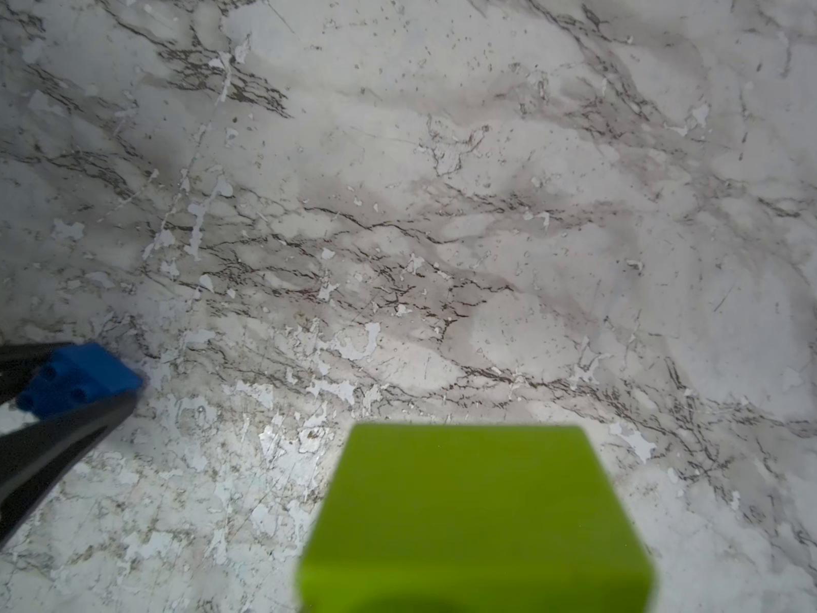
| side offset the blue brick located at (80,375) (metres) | 0.177 left |
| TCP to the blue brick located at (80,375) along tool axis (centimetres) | 6.8 |
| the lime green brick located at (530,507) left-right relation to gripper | right |
